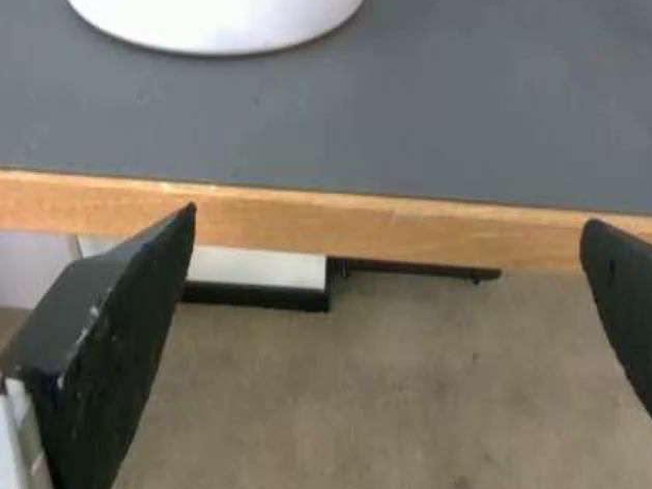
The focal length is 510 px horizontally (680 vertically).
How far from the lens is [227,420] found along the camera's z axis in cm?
99.1

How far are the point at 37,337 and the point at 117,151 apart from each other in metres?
0.150

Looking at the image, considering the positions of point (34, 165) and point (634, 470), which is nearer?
point (34, 165)

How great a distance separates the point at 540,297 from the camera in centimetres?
124.1

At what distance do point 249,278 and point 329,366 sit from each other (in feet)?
0.799

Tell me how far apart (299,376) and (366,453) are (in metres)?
0.189

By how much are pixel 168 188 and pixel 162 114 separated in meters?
0.042

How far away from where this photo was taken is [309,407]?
1009mm

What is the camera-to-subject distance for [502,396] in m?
1.047

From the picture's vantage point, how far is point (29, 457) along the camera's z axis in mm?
74

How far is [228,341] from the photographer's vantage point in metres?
1.112

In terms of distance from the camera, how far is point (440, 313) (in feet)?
3.884

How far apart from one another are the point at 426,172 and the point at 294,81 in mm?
83

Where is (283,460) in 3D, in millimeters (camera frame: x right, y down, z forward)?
(-77, 298, 940)

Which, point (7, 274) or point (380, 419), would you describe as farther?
point (7, 274)

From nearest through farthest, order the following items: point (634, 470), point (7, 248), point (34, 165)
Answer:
1. point (34, 165)
2. point (634, 470)
3. point (7, 248)

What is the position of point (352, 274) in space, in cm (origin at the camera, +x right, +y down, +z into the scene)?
(6.8, 5.5, 125.9)

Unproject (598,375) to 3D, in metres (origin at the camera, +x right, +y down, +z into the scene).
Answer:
(0.604, 0.218, 1.095)

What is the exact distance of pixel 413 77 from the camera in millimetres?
274

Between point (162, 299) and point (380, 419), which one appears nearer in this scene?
point (162, 299)

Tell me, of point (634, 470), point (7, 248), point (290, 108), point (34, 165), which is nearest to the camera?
point (34, 165)

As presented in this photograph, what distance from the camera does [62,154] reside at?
220mm

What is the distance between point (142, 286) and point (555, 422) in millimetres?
1074
